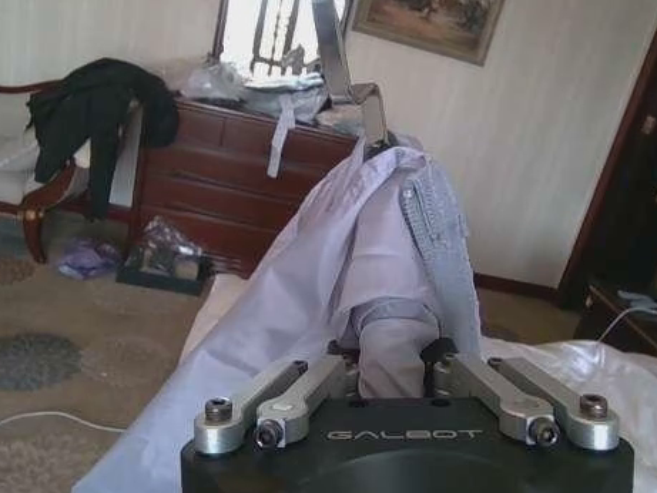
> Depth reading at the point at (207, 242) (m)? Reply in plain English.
The camera is 3.09 metres from the point at (207, 242).
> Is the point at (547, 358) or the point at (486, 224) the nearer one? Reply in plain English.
The point at (547, 358) is closer.
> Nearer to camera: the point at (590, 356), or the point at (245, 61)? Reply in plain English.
The point at (590, 356) is nearer.
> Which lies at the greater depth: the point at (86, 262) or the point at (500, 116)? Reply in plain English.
The point at (500, 116) is deeper.
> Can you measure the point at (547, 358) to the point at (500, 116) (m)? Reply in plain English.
Approximately 2.11 metres.
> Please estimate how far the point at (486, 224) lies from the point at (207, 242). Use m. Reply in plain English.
I get 1.79 metres.
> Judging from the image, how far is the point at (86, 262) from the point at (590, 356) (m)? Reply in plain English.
Straight line: 2.26 metres.
